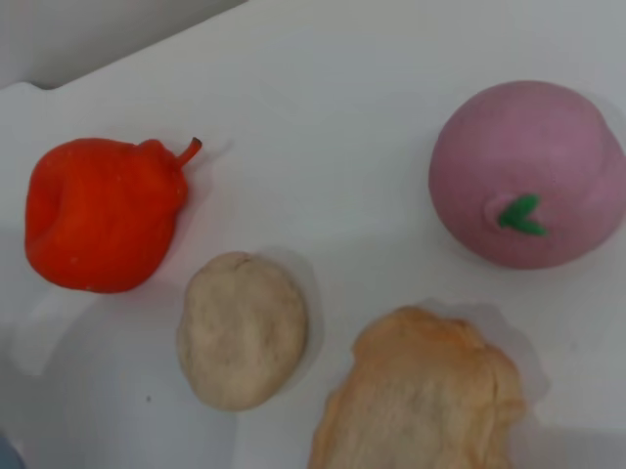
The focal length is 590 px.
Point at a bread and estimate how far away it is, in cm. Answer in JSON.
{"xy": [242, 329], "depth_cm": 23.1}
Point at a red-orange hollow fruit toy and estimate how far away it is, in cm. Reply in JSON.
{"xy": [105, 199], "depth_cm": 28.5}
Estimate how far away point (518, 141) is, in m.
0.19
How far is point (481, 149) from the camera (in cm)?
19.4
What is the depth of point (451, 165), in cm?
20.3
